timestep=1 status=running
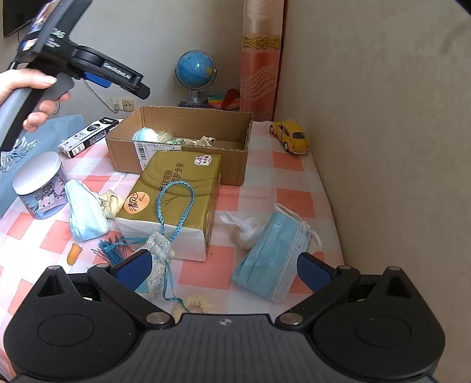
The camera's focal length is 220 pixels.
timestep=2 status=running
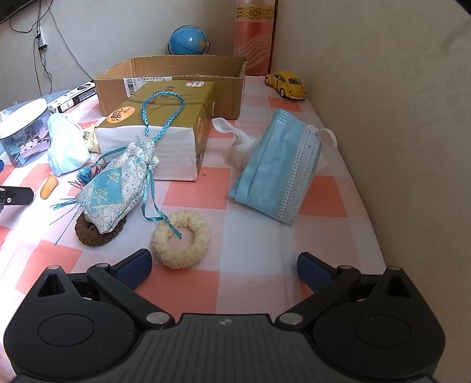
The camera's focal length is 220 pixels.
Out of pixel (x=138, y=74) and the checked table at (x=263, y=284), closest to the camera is the checked table at (x=263, y=284).
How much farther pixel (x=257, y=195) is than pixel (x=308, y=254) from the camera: 0.043 m.
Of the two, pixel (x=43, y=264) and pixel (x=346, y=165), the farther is pixel (x=346, y=165).
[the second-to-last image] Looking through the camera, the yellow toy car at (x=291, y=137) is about 0.420 m away.
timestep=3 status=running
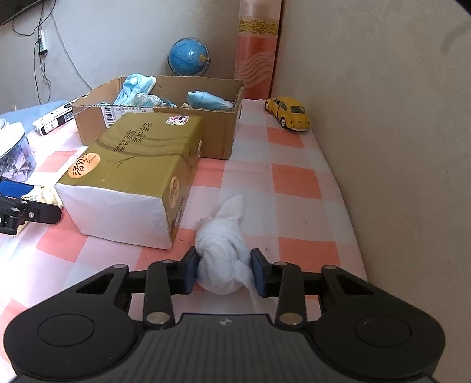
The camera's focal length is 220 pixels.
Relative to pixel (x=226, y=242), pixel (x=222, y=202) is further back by 0.092 m.
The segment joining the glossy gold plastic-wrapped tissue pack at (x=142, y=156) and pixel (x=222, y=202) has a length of 0.088 m.
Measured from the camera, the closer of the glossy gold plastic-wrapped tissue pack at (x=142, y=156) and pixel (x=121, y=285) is pixel (x=121, y=285).
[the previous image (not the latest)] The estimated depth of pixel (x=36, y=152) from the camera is 0.232 m.
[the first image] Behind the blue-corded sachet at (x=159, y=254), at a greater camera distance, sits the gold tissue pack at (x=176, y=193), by 0.043 m.
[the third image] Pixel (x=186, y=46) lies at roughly 0.885 m from the camera.
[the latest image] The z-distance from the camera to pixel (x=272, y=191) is 0.236 m.
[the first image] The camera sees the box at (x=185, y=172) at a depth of 0.264 m.
